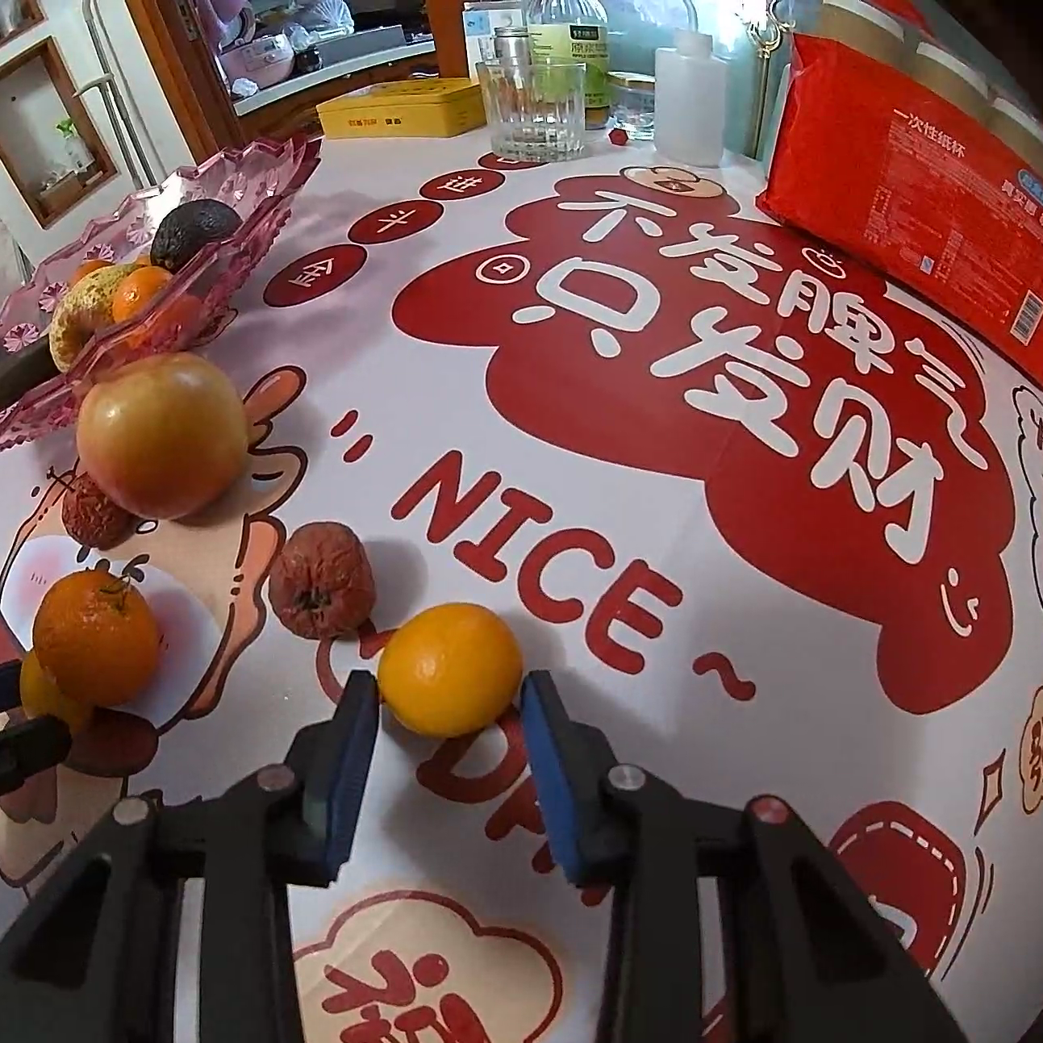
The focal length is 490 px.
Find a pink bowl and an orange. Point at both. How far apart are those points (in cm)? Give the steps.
Pink bowl: at (260, 176), depth ≈ 22.8 cm
Orange: at (448, 675), depth ≈ 10.6 cm
Difference in the image plane ≈ 29.3 cm
Depth difference = 22.8 - 10.6 = 12.2 cm
Total distance = √(difference in the image plane² + depth difference²) = √(29.3² + 12.2²) = 31.7 cm
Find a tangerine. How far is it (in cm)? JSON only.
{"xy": [144, 281], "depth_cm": 15.7}
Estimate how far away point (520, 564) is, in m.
0.145
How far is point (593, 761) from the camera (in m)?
0.084
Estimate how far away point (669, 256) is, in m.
0.206
